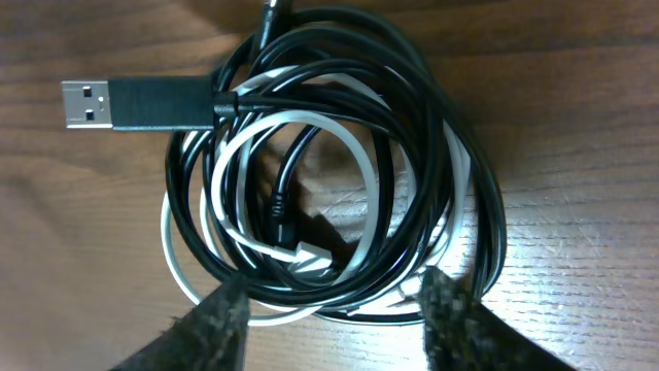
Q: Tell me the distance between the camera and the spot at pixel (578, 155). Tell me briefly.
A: The depth is 97 millimetres.
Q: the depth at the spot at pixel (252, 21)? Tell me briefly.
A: That's 119 millimetres.
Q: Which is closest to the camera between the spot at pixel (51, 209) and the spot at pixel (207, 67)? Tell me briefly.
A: Going with the spot at pixel (207, 67).
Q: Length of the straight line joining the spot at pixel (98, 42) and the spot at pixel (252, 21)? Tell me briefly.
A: 79 millimetres or so.
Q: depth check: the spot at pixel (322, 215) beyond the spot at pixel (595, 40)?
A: yep
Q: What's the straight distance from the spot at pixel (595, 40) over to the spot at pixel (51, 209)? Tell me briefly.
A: Estimated: 265 millimetres.
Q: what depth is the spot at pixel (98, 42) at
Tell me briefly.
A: The spot at pixel (98, 42) sits about 146 millimetres away.
